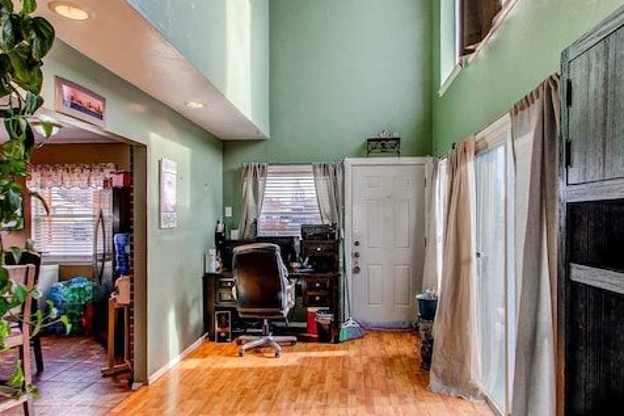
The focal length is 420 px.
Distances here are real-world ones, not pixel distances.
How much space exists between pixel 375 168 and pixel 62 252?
14.1ft

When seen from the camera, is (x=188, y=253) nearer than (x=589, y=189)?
No

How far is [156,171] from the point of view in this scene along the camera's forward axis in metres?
3.70

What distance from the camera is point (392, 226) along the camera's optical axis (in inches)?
207

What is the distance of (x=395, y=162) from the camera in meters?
5.25

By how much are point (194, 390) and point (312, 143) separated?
10.6ft

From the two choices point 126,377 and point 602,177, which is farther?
point 126,377

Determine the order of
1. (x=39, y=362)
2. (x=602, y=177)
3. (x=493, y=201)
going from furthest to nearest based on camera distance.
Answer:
(x=39, y=362) → (x=493, y=201) → (x=602, y=177)

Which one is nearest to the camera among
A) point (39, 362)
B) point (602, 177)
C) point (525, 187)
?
point (602, 177)

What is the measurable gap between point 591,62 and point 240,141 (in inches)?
190

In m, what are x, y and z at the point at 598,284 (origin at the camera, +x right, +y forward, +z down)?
(0.65, 0.91, 0.17)

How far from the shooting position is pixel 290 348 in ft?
14.5

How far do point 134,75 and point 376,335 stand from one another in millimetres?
3679

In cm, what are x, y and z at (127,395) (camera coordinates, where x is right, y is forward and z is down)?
(-144, 329, 147)

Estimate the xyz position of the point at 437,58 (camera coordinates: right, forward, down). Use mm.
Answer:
(1506, 5009, -1784)

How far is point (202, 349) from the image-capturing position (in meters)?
4.43

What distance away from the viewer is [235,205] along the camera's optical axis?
5.47 m

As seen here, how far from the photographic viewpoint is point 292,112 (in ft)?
18.0

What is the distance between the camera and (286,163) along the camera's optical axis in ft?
17.9

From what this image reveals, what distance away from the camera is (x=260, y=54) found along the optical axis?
197 inches

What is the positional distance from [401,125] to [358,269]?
1.92 metres

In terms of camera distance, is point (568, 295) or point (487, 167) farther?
point (487, 167)

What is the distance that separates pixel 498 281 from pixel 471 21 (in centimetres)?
207
